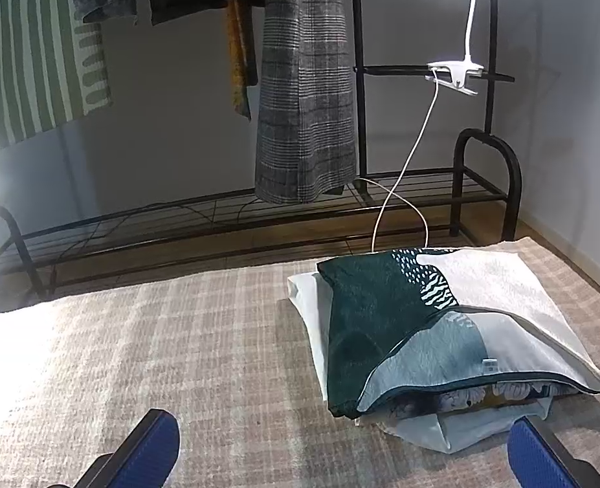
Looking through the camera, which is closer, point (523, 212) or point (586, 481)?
point (586, 481)

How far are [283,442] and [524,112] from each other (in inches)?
53.63

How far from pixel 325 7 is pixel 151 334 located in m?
0.61

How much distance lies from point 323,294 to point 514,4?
4.508 feet

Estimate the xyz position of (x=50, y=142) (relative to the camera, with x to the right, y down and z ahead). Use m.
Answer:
(-0.943, -0.410, 1.269)

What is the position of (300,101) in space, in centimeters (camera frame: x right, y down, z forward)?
(-0.4, -24.4, 65.4)

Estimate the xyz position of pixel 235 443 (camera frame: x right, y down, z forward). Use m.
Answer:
(-0.057, 0.163, 0.300)

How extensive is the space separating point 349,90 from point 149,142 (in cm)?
86.8

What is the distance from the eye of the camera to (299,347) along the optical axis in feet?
1.29

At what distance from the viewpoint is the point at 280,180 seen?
71.4 centimetres

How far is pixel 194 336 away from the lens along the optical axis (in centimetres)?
42.6

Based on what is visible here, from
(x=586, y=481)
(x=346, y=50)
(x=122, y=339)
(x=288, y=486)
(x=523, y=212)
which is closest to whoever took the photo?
(x=586, y=481)

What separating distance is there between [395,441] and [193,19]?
1341 millimetres

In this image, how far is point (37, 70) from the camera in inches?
28.40

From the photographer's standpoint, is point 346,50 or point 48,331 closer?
point 48,331

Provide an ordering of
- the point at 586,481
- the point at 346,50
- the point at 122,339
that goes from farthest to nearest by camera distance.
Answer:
1. the point at 346,50
2. the point at 122,339
3. the point at 586,481

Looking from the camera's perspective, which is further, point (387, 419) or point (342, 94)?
point (342, 94)

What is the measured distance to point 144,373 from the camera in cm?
38.1

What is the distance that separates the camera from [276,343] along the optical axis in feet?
1.31

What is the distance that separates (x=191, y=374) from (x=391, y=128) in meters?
1.29

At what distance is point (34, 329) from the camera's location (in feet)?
1.60

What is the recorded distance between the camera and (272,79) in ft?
2.10

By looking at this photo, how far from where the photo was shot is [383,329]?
0.33 m
